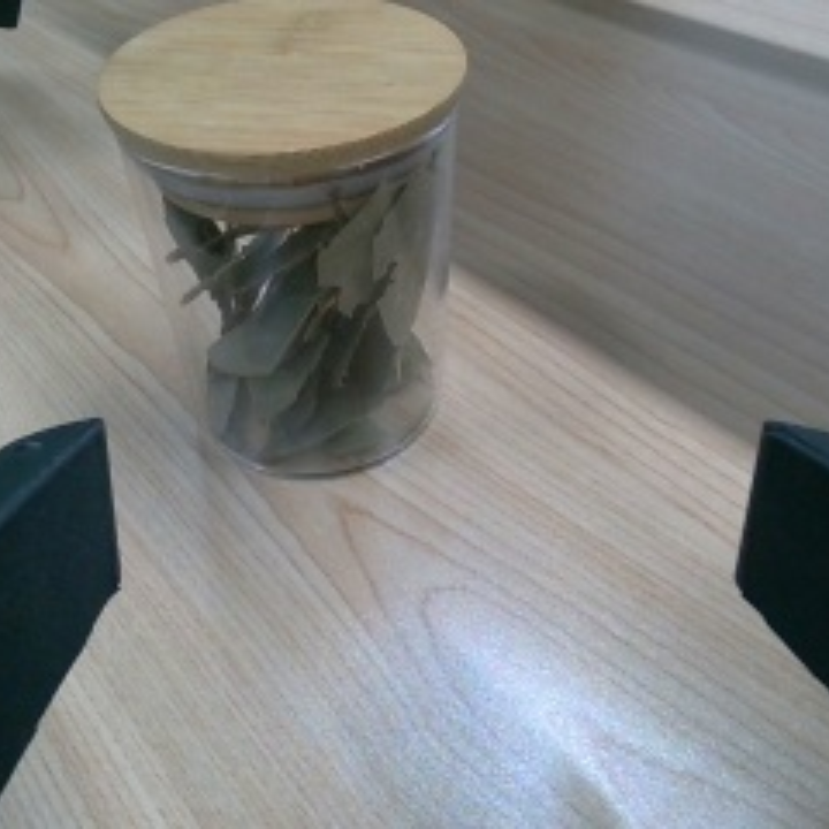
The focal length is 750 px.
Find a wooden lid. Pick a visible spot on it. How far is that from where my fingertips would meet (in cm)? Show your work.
Where the fingertips would meet: at (420, 457), depth: about 11.2 cm
Wooden lid: at (267, 91), depth: about 12.8 cm
Forward = object depth - fingertip depth = 12.8 - 11.2 = 1.6 cm
Right of the fingertips: about -2.5 cm
Down from the fingertips: about -6.2 cm
Distance = sqrt(forward^2 + right^2 + down^2) = sqrt(1.6^2 + (-2.5)^2 + (-6.2)^2) = 6.9 cm
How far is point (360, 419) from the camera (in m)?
0.167
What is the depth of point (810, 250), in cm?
22.9
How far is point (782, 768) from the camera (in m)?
0.130
